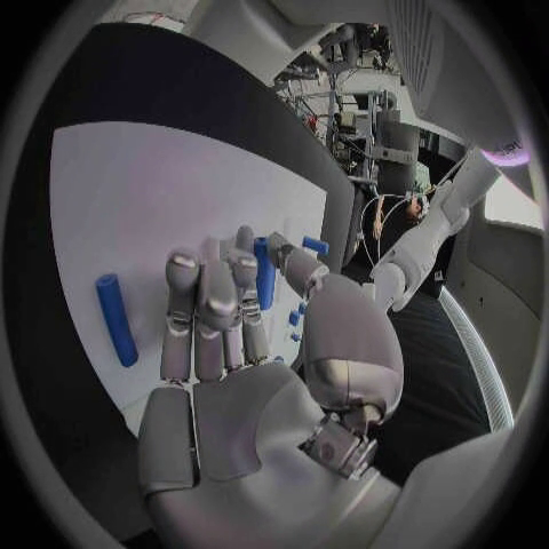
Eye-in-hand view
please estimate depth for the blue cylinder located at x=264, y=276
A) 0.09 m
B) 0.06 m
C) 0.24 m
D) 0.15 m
D

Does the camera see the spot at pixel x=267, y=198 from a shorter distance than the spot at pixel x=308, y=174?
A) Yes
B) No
A

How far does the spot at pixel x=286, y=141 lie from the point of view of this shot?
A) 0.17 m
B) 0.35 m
A

